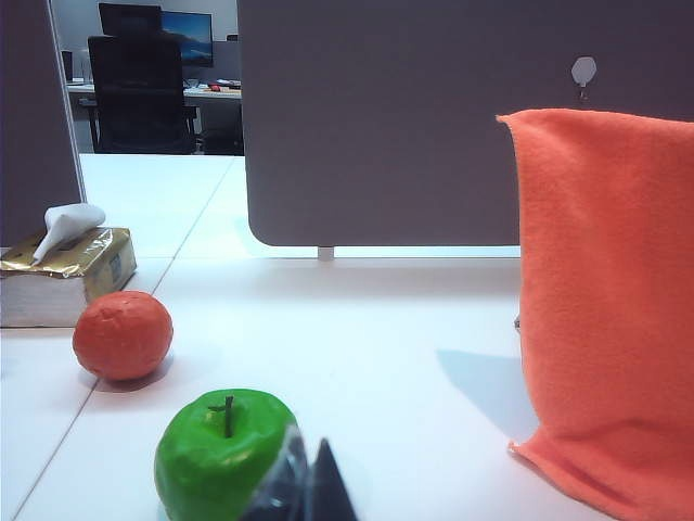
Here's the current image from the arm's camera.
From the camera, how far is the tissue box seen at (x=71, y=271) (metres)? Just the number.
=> 0.468
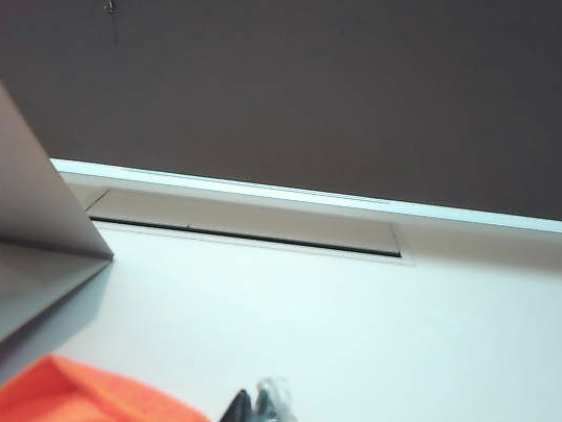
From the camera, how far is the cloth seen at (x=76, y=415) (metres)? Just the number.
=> 0.233
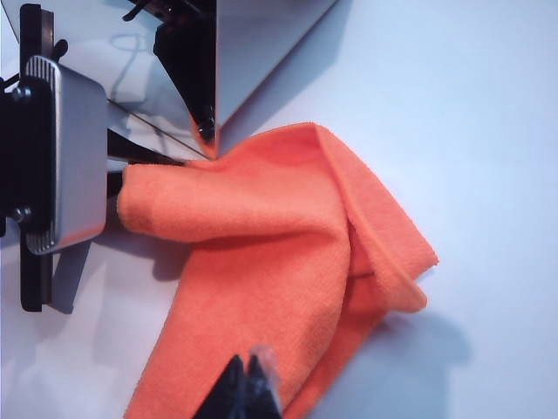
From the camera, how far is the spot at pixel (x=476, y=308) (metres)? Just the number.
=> 0.254
